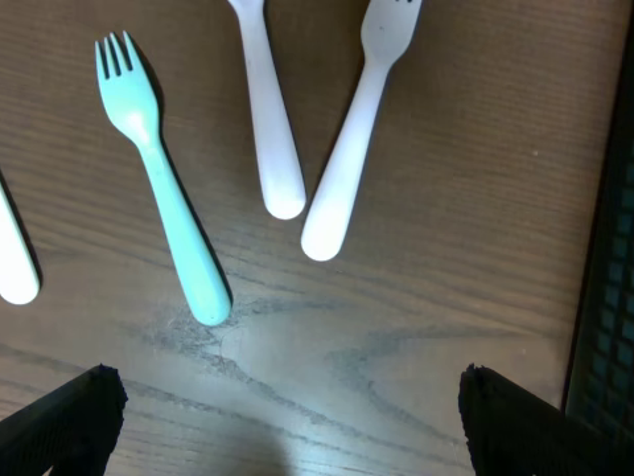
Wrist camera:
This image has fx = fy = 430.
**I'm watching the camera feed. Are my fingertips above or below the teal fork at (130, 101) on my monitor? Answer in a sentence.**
In the image, the fingertips are below the teal fork at (130, 101).

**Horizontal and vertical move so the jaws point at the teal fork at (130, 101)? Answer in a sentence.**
Move 7.8 centimeters left and 4.0 centimeters up to align with the teal fork.

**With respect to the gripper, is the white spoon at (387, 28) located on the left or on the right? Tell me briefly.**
Right for the white spoon at (387, 28).

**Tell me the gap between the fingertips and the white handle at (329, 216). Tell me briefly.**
14.1 centimeters from the fingertips.

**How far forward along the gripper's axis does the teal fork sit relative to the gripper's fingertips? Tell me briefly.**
Still 15.0 centimeters.

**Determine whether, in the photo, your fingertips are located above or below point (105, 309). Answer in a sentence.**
The fingertips appear below point (105, 309) in the photo.

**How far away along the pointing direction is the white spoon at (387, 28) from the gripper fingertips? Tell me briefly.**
16.6 centimeters.

